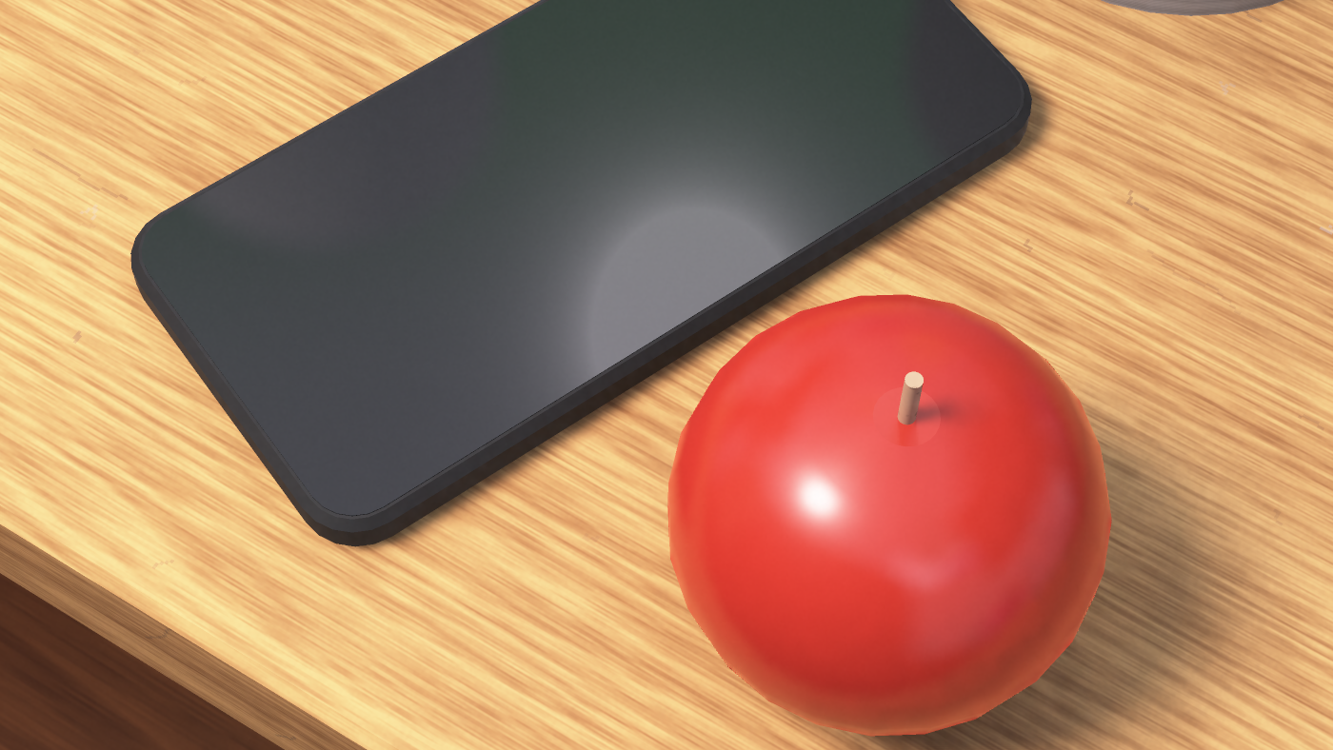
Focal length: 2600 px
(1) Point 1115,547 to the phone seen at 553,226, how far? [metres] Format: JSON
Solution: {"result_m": 0.104}
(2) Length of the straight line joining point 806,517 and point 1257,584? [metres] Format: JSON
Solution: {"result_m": 0.093}
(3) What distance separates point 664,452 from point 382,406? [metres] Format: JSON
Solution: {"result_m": 0.045}
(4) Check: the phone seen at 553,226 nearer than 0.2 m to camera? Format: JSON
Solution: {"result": false}
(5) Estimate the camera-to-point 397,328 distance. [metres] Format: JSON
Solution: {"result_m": 0.415}
